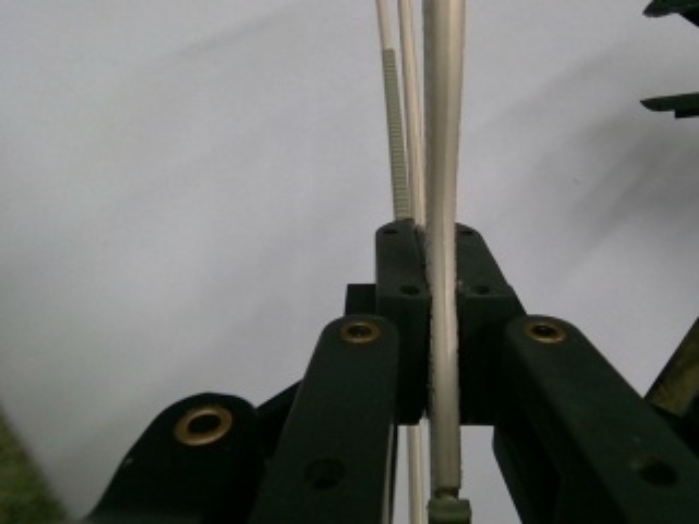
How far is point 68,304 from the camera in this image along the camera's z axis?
0.834 feet

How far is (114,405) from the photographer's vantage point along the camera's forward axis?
0.235 metres

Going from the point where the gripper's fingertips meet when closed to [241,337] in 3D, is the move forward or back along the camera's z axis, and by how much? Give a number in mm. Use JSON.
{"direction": "forward", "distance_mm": 149}

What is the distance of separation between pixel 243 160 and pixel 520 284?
0.191m

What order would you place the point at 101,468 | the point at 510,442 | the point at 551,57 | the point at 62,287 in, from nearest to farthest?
1. the point at 510,442
2. the point at 101,468
3. the point at 62,287
4. the point at 551,57

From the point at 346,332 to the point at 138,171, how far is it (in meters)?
0.257

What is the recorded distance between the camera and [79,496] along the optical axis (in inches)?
8.55

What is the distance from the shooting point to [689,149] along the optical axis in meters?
0.367

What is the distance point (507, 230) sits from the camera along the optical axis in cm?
30.6

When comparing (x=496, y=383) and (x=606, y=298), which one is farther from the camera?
(x=606, y=298)

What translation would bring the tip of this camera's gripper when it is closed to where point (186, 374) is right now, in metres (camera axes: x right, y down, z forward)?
(-0.095, 0.061, 0.138)

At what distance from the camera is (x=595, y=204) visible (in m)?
0.326

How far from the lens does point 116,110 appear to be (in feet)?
1.021

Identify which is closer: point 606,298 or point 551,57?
point 606,298

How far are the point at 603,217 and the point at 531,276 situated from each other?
8.2cm

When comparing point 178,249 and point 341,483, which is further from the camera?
point 178,249

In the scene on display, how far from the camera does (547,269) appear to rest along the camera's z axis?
296mm

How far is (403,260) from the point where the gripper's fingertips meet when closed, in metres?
0.010

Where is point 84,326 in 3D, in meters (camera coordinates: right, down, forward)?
(-0.132, 0.032, 0.250)

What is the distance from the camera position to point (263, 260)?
276mm

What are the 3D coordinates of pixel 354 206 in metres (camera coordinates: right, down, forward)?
(0.004, -0.035, 0.300)

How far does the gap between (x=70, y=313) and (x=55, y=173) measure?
8.8 centimetres

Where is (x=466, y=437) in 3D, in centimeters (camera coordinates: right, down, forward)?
(6.2, 9.3, 24.5)

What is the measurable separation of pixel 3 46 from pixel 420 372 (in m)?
0.367

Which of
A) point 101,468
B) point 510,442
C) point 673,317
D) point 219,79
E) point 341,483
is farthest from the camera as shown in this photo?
point 219,79

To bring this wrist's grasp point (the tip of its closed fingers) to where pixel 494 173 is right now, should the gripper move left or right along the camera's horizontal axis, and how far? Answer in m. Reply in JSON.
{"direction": "right", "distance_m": 0.088}

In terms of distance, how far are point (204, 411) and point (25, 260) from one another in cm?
24.8
